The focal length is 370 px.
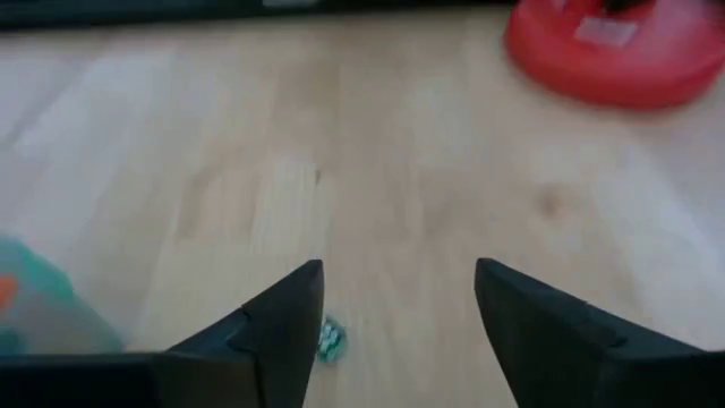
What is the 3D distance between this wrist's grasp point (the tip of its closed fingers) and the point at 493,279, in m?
0.028

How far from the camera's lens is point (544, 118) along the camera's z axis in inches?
9.28

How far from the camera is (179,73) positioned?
0.281m

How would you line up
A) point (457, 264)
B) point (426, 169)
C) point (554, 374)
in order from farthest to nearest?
1. point (426, 169)
2. point (457, 264)
3. point (554, 374)

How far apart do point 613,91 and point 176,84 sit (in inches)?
11.94

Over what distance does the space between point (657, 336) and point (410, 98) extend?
21.4 centimetres

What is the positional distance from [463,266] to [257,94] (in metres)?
0.186

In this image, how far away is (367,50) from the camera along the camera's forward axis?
288 mm

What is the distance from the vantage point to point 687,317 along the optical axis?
0.518 ft

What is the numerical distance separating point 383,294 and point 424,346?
2.9cm

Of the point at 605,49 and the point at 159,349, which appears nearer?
the point at 159,349

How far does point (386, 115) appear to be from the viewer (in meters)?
0.243

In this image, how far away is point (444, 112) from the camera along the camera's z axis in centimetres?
24.2

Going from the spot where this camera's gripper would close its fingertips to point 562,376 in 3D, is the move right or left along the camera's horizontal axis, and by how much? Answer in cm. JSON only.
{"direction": "right", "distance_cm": 2.7}

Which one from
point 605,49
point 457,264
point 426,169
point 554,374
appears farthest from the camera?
point 605,49

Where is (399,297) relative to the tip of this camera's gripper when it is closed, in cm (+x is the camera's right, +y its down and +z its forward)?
(0.5, 2.2, 5.9)

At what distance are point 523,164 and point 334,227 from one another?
0.116 meters

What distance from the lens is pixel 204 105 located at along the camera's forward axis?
25.6cm

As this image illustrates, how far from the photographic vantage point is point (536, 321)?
76 mm

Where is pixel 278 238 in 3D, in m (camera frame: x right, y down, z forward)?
(-0.045, 0.016, 0.190)

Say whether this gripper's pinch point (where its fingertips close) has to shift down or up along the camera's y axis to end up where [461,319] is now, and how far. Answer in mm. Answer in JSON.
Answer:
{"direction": "down", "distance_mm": 30}

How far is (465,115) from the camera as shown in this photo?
0.240 m

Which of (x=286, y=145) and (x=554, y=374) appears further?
(x=286, y=145)

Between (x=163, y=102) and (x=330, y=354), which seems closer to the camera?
(x=330, y=354)

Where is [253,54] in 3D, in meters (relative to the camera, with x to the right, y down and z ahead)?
(-0.090, -0.122, 0.291)

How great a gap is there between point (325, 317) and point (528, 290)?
0.339 feet

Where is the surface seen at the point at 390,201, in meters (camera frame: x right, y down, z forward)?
(0.014, -0.004, 0.202)
